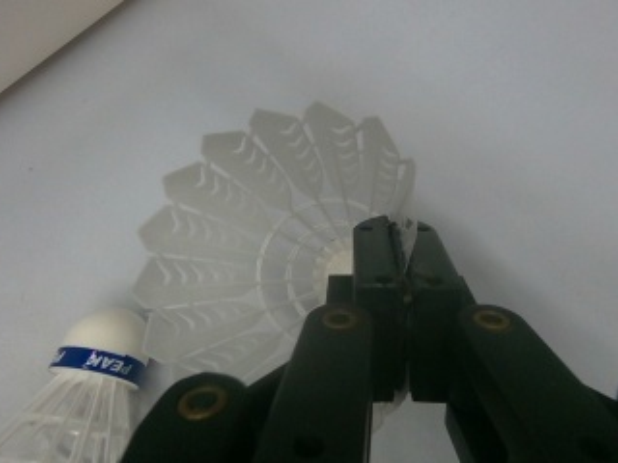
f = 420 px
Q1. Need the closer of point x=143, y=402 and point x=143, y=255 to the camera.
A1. That would be point x=143, y=402.

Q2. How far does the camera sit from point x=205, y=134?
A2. Maybe 17.9 cm.

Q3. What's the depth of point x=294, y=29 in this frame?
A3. 19.3 cm from the camera.

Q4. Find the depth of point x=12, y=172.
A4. About 17.6 cm from the camera.

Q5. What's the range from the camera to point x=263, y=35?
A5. 19.3 cm from the camera.

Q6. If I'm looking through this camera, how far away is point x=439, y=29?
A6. Maybe 19.2 cm.

